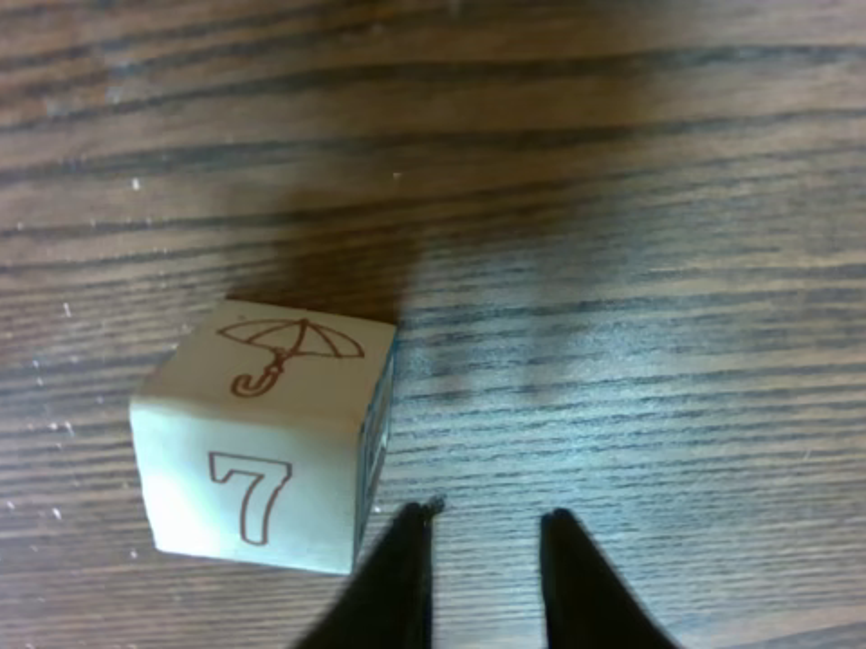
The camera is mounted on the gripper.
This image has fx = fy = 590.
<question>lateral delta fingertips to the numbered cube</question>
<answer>left 3.3 centimetres</answer>
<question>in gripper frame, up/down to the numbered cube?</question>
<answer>up 2.8 centimetres</answer>
